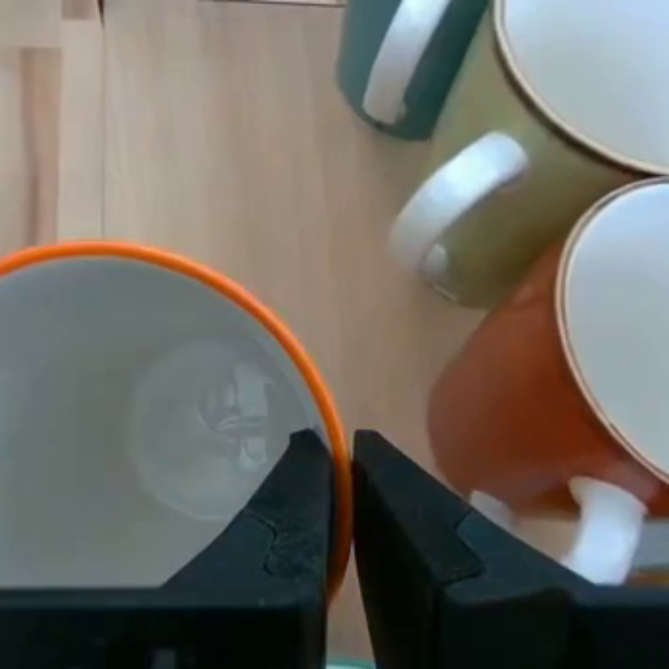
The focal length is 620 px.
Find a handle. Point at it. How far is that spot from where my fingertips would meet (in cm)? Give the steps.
Where the fingertips would meet: at (343, 458), depth: about 10.9 cm
Handle: at (491, 161), depth: about 19.3 cm
Forward = object depth - fingertip depth = 19.3 - 10.9 = 8.4 cm
Right of the fingertips: about 5.5 cm
Down from the fingertips: about -7.8 cm
Distance = sqrt(forward^2 + right^2 + down^2) = sqrt(8.4^2 + 5.5^2 + (-7.8)^2) = 12.7 cm
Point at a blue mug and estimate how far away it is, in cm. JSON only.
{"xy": [407, 37], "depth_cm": 22.0}
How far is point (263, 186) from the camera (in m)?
0.296
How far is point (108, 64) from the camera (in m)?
0.309
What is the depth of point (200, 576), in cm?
5.9
